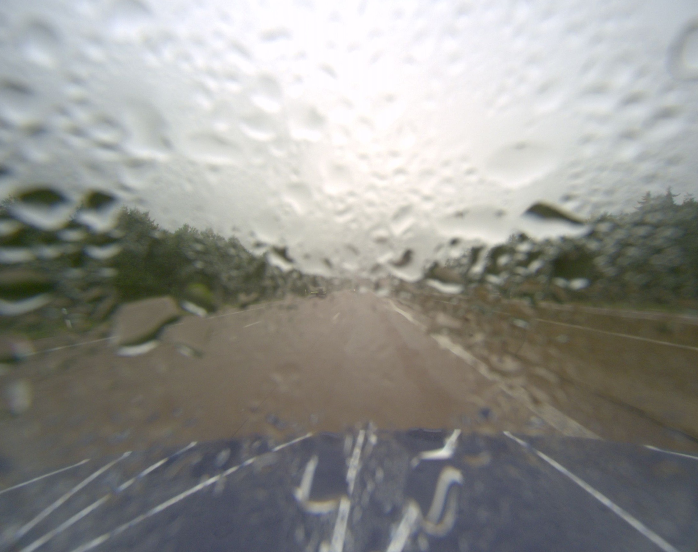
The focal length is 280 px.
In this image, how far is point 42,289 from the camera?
25345 millimetres

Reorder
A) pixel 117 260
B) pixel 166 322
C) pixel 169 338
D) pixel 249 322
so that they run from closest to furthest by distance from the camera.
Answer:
pixel 169 338 → pixel 249 322 → pixel 166 322 → pixel 117 260

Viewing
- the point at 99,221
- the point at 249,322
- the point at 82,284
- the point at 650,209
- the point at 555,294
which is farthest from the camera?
the point at 650,209

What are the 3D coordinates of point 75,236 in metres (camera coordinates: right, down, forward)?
(-28.31, -4.05, 31.01)

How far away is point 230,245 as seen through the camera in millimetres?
58845

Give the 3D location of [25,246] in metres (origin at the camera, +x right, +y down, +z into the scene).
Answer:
(-27.19, -2.37, 25.32)

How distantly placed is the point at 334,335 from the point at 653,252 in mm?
56860

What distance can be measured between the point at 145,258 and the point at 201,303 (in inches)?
399

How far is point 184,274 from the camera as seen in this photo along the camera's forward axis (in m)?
41.9

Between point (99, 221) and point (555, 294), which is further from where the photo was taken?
point (555, 294)

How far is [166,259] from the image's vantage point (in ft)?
138

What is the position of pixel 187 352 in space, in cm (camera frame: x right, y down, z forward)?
(-449, 216, 800)

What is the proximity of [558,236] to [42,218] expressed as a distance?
96.1 meters

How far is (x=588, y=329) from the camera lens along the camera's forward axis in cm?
644

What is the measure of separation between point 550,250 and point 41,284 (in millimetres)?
87956

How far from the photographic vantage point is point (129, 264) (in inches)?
1268

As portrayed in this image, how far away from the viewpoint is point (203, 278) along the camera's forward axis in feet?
151

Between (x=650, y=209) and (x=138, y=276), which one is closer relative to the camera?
(x=138, y=276)

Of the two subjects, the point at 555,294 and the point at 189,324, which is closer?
the point at 189,324

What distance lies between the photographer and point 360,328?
1077 centimetres

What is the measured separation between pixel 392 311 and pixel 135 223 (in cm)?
4111

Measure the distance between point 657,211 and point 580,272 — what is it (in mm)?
14474

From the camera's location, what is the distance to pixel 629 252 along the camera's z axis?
144ft
